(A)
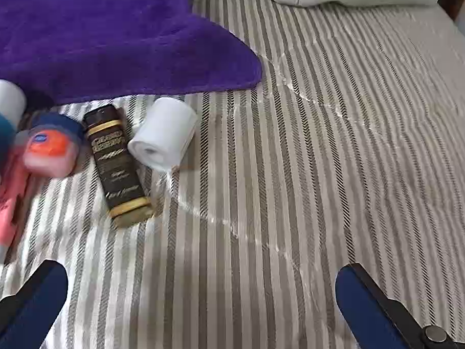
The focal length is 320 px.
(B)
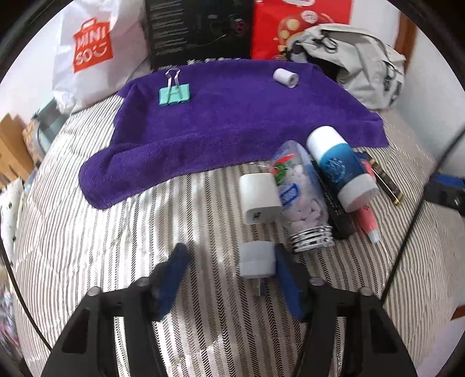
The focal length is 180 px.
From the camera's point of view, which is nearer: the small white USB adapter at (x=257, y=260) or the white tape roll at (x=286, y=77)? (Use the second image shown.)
the small white USB adapter
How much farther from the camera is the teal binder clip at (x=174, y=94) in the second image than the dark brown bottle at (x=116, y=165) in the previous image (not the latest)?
1.4 inches
